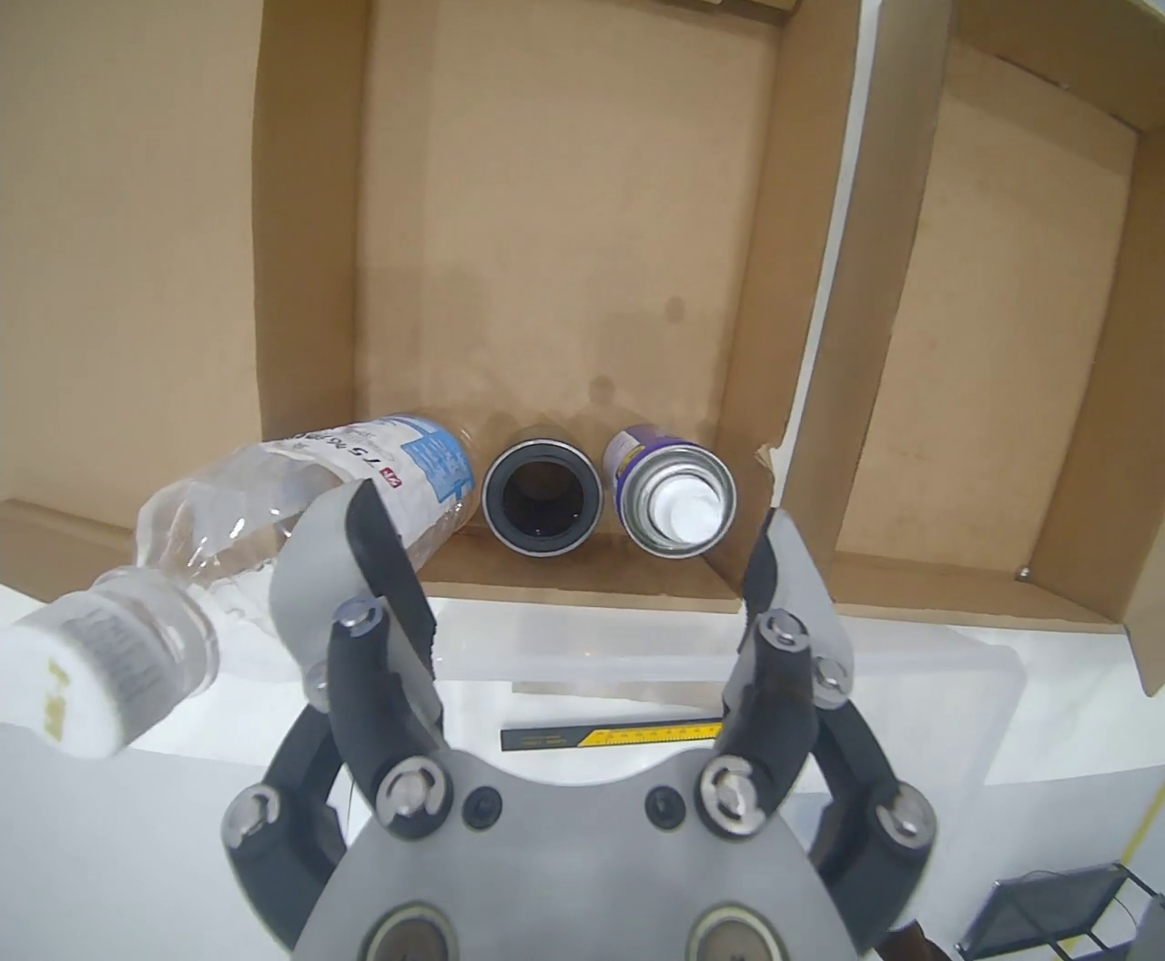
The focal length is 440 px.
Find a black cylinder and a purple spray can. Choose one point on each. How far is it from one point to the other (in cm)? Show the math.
Black cylinder: at (541, 496), depth ≈ 19.6 cm
Purple spray can: at (678, 501), depth ≈ 14.8 cm
Gap across the image ≈ 5.0 cm
Depth gap = 19.6 - 14.8 = 4.8 cm
Distance = √(gap across the image² + depth gap²) = √(5.0² + 4.8²) = 6.9 cm
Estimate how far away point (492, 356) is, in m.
0.23
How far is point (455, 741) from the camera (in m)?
0.29
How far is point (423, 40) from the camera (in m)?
0.19
